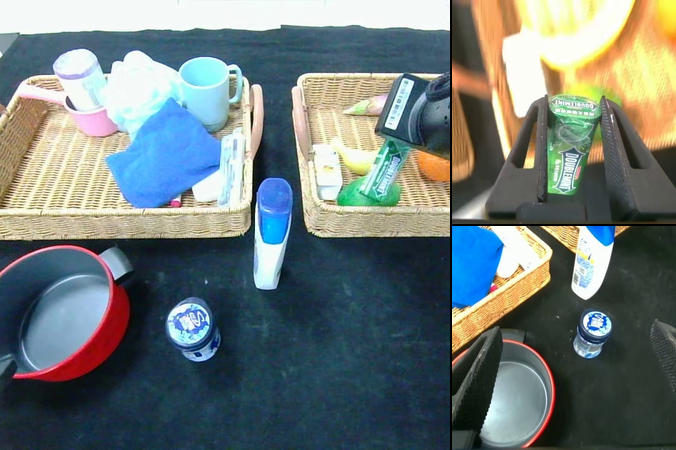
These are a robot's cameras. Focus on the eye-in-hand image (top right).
* **nearer the camera, pixel (502, 132) or the green gum pack at pixel (571, 147):** The green gum pack at pixel (571, 147).
* **nearer the camera, pixel (509, 197) or pixel (612, 71):** Pixel (509, 197).
* **nearer the camera, pixel (664, 205) or pixel (538, 55):** Pixel (664, 205).
* **the green gum pack at pixel (571, 147) to pixel (613, 24) straight line:** 16.7 centimetres.
* **pixel (502, 132) / pixel (509, 100) distance:** 3.8 centimetres.
* **distance from camera to pixel (613, 24):** 22.7 centimetres.
* **camera-to-pixel (509, 100) distance:** 22.6 centimetres.
